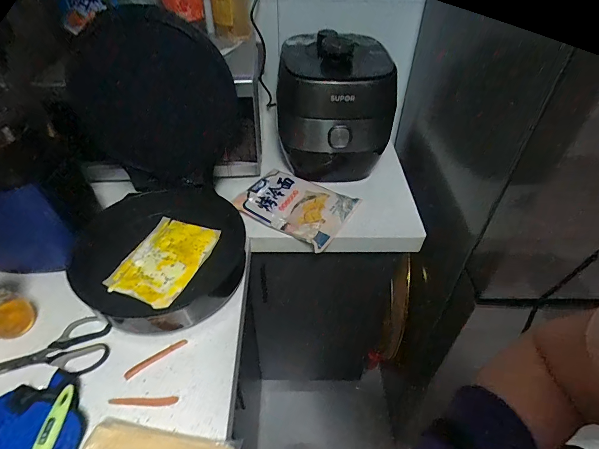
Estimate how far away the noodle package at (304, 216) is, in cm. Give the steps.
Endpoints: (253, 183), (339, 231)
Actual size ≈ 22.8 cm
Size in pixels = √((339 − 253)² + (231 − 183)²) = 98 px
Focal length ≈ 360 px
Depth = focal length × actual size ÷ size in pixels = 360 × 22.8 ÷ 98 = 83.8 cm
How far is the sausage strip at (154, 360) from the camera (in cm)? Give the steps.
Endpoints: (124, 377), (185, 339)
Actual size ≈ 11.6 cm
Size in pixels = √((185 − 124)² + (377 − 339)²) = 72 px
Depth = focal length × actual size ÷ size in pixels = 360 × 11.6 ÷ 72 = 58.0 cm
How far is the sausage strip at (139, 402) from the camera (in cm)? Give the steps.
Endpoints: (109, 403), (178, 401)
Actual size ≈ 10.2 cm
Size in pixels = √((178 − 109)² + (403 − 401)²) = 69 px
Depth = focal length × actual size ÷ size in pixels = 360 × 10.2 ÷ 69 = 53.2 cm
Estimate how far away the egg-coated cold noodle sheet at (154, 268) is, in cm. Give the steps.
Endpoints: (102, 283), (220, 231)
Actual size ≈ 23.8 cm
Size in pixels = √((220 − 102)² + (283 − 231)²) = 129 px
Depth = focal length × actual size ÷ size in pixels = 360 × 23.8 ÷ 129 = 66.4 cm
